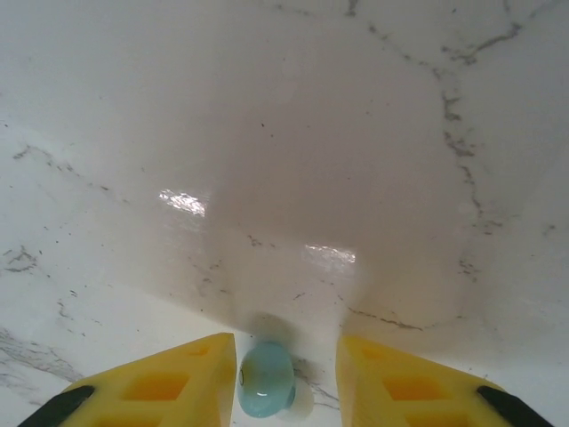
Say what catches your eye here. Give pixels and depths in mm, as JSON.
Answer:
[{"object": "teal earbud", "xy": [268, 382], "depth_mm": 92}, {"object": "marble table", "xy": [293, 133], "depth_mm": 69}]

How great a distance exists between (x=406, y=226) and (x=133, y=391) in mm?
64

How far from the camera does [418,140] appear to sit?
6.6 centimetres

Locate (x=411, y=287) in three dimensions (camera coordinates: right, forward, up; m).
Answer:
(0.030, 0.082, -0.017)

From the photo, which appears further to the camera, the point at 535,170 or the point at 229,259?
the point at 229,259

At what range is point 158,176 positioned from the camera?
7.9 centimetres

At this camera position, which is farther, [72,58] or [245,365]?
[245,365]

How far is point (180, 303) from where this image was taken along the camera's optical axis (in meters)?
0.098

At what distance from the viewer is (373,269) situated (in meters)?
0.082

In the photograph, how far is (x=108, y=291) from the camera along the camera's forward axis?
100 millimetres

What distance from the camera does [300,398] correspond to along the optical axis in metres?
0.109

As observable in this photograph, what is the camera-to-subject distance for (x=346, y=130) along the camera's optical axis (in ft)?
0.220

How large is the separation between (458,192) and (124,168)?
0.072 meters

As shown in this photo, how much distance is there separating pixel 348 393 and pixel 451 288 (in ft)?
0.109

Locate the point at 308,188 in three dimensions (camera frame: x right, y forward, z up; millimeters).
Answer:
(5, 74, 6)

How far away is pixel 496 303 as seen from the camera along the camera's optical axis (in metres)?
0.081

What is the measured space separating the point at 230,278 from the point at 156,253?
0.067 ft
